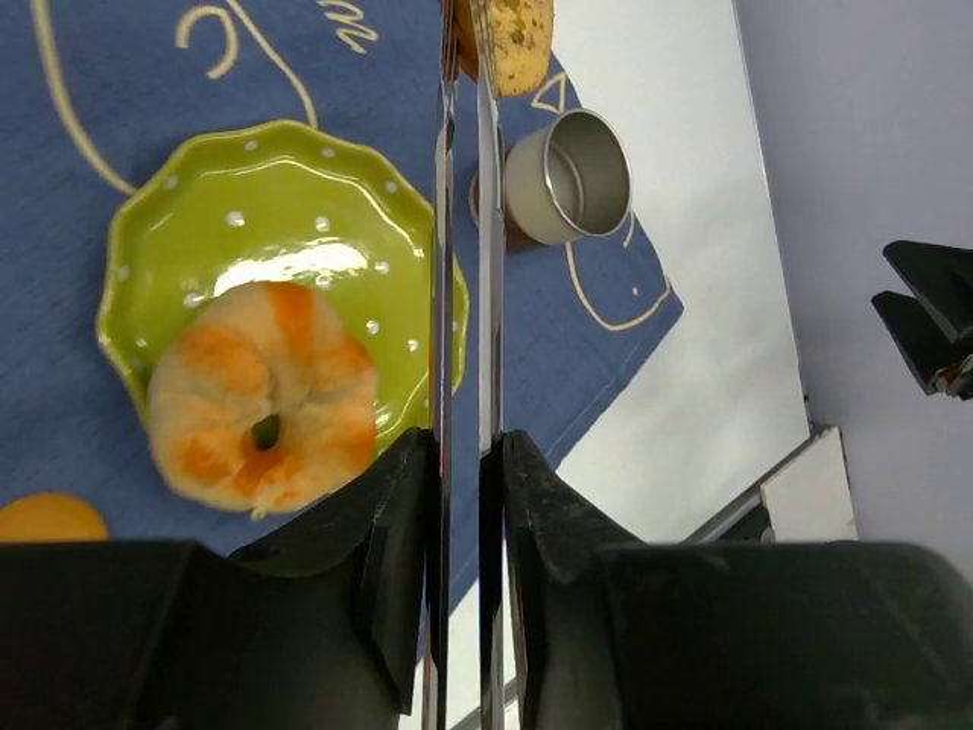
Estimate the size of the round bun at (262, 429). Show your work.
Physical size ≈ 10.7 cm
Endpoints: (262, 282), (262, 513)
Apparent size = 513 - 282 = 231 px
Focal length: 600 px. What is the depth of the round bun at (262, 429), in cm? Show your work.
Distance from the camera = focal length · physical size / apparent size = 600 · 10.7 / 231 = 27.8 cm
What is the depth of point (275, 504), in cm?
28.2
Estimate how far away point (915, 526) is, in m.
0.709
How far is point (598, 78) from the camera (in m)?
0.485
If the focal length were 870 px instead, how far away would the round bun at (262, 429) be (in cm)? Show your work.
Distance from the camera = focal length · physical size / apparent size = 870 · 10.7 / 231 = 40.3 cm
